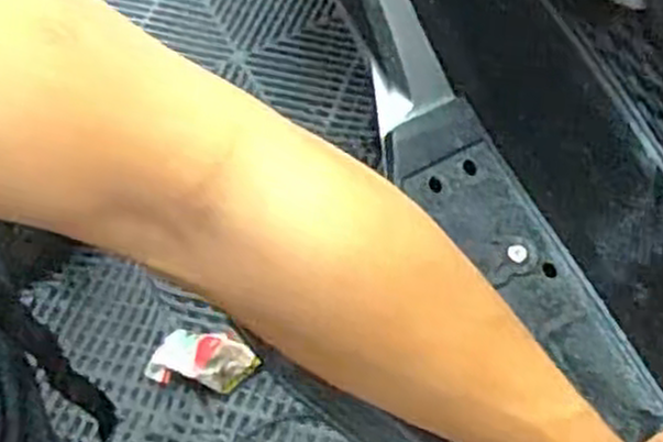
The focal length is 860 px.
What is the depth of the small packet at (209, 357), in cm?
81.7
